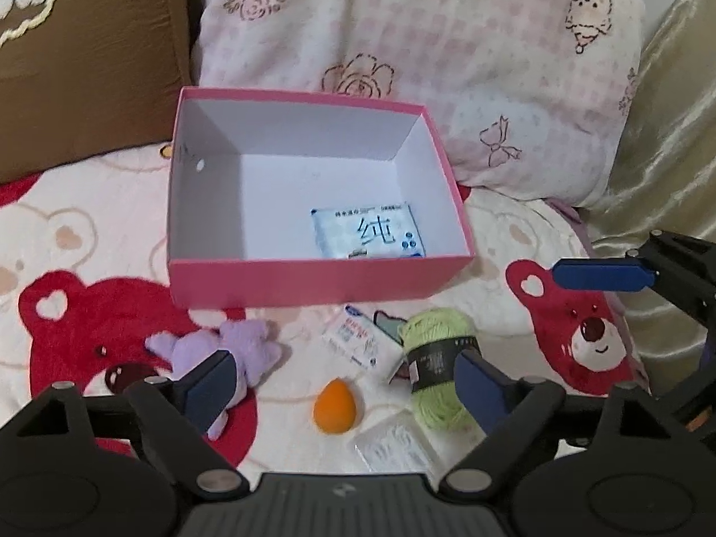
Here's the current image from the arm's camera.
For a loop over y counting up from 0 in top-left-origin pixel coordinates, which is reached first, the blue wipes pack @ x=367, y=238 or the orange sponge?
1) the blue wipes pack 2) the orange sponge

1) the blue wipes pack

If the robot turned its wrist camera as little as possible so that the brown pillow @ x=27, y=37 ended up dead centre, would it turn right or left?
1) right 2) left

2) left

